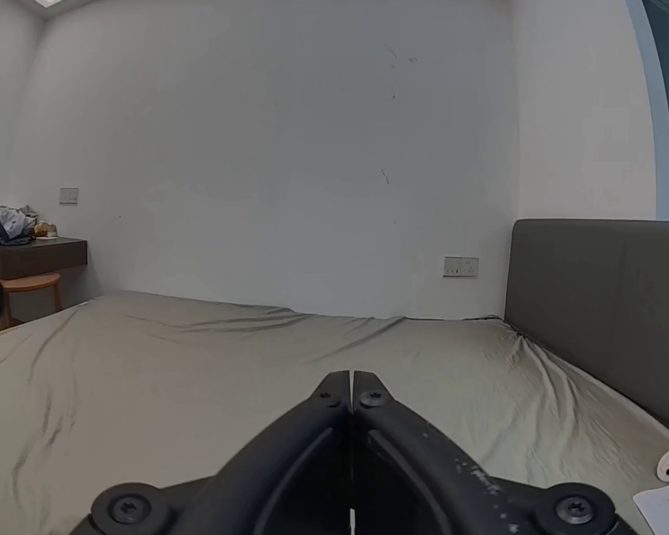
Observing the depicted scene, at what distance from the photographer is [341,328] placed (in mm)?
1310

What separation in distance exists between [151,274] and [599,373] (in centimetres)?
192.8

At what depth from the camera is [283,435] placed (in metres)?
0.07

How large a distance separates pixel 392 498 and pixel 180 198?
162.4 centimetres

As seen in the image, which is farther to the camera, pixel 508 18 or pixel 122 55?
pixel 122 55

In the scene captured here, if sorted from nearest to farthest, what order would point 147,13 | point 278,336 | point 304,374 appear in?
point 304,374, point 278,336, point 147,13

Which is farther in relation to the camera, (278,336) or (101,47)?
(101,47)

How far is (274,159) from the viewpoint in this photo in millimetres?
1410

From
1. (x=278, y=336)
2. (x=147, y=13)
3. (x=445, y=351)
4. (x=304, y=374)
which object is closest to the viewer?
(x=304, y=374)

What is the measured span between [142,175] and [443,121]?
1.53 m

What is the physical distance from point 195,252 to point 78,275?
2.799ft

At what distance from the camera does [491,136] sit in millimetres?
1357

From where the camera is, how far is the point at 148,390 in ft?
2.30

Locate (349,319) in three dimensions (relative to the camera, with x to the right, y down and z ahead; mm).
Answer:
(67, 234, 1446)

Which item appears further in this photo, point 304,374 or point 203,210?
point 203,210

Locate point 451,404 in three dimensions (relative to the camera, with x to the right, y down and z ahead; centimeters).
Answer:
(29.3, 35.8, 75.0)

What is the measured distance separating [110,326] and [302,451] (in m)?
1.29

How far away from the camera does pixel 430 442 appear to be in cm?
6.8

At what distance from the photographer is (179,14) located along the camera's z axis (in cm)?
129.7

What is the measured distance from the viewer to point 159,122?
139.4cm

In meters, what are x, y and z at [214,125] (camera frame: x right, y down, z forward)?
(-0.594, -0.673, 1.391)

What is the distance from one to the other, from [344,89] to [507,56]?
36.06 inches

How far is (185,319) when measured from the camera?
1.24 meters
